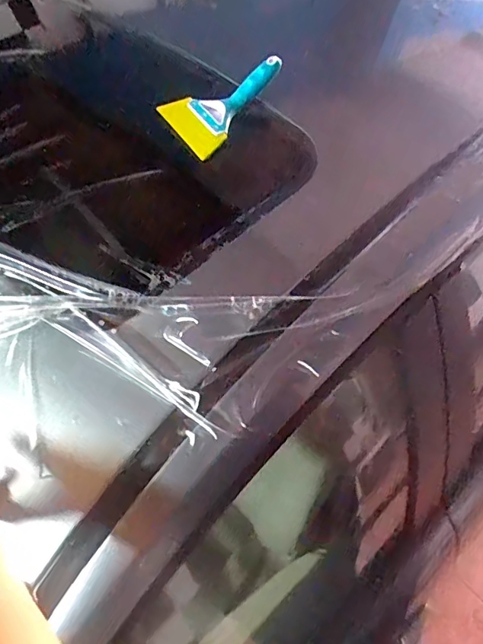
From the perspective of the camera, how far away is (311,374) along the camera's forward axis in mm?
519

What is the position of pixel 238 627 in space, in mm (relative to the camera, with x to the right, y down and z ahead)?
(-7, 646, 1026)

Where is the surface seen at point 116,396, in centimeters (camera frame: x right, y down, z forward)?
(-12.9, 7.8, 50.3)

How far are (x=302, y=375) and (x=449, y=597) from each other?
5.448 feet

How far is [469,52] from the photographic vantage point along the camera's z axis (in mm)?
1428

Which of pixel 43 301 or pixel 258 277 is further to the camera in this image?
pixel 258 277

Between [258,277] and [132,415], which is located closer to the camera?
[132,415]

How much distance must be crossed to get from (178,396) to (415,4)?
1408mm

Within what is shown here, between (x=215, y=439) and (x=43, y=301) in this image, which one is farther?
(x=43, y=301)

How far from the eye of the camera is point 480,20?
1242 millimetres

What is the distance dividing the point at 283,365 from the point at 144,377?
0.146m

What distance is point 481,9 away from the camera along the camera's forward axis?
1.164m

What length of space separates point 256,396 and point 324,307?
4.79 inches

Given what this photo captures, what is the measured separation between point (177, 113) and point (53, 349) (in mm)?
382

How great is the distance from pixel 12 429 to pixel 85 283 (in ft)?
0.587

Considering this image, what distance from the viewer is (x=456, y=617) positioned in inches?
66.73

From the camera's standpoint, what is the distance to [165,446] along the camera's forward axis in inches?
19.01

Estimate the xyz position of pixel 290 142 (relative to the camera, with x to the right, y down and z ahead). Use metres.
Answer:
(0.069, -0.251, 0.679)

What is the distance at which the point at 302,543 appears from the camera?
1.101m

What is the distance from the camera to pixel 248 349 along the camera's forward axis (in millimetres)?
517

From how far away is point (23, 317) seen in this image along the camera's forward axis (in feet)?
1.798

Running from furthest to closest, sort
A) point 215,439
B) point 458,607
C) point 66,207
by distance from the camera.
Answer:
point 458,607 > point 66,207 > point 215,439

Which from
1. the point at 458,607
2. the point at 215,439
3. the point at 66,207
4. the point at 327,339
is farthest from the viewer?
the point at 458,607
